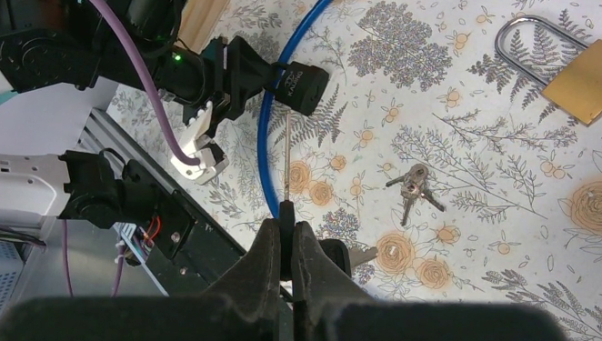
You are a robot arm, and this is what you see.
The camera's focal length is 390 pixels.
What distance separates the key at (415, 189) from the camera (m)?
~0.386 m
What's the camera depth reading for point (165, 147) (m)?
~0.623 m
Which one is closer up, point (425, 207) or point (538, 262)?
point (538, 262)
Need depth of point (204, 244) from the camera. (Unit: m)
~0.529 m
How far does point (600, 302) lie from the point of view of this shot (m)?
~0.295 m
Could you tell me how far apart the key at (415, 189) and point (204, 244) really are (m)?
~0.294 m
